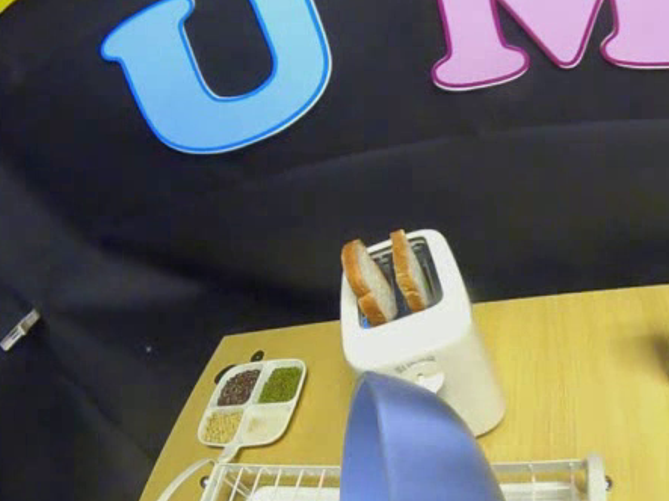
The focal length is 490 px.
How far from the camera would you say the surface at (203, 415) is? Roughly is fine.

633 mm

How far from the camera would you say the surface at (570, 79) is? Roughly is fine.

497 mm

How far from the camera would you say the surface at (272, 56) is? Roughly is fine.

565 mm

